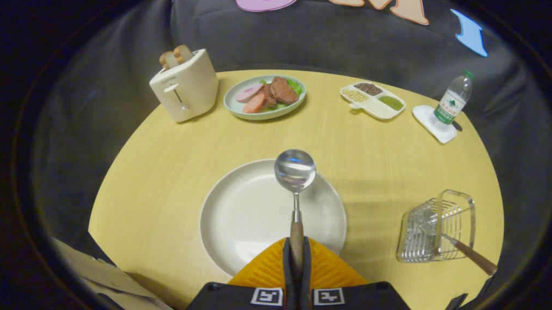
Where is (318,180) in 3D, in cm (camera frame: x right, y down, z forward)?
(6.5, 4.6, 26.6)

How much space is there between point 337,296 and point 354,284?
2.0 cm

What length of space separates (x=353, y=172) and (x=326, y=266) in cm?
23.7

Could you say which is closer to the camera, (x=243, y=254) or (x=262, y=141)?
(x=243, y=254)

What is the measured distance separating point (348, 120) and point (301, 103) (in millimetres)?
128

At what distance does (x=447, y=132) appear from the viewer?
0.312m

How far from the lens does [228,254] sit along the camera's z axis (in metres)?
0.215

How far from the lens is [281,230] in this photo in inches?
9.38

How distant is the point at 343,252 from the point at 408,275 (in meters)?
0.135

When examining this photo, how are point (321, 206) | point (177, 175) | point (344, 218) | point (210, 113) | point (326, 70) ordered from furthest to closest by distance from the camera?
point (326, 70), point (210, 113), point (177, 175), point (321, 206), point (344, 218)

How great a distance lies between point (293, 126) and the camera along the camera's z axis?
1.247ft

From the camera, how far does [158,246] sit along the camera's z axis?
24.6cm

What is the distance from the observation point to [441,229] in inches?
4.26

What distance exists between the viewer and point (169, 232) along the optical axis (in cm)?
26.1

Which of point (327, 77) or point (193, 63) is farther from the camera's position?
point (327, 77)

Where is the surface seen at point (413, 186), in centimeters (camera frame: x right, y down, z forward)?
(25.3, 6.1, 25.3)

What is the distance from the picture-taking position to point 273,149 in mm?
348

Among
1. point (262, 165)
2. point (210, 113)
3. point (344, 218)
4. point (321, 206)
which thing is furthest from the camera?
point (210, 113)

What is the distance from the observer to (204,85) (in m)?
0.401

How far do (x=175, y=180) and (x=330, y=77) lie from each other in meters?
0.550

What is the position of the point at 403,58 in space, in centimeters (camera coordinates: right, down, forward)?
(41.1, -40.8, 40.3)

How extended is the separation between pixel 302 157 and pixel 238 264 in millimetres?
194

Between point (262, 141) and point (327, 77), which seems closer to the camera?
point (262, 141)
